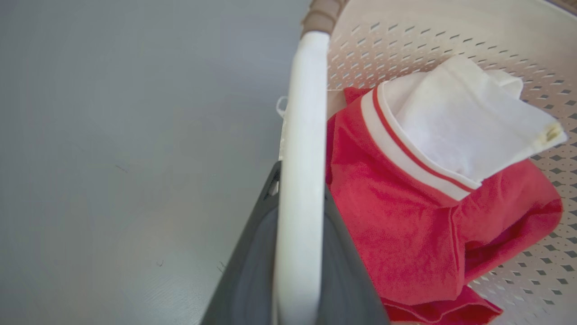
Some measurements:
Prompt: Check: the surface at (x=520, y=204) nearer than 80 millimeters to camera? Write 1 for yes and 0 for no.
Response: 0

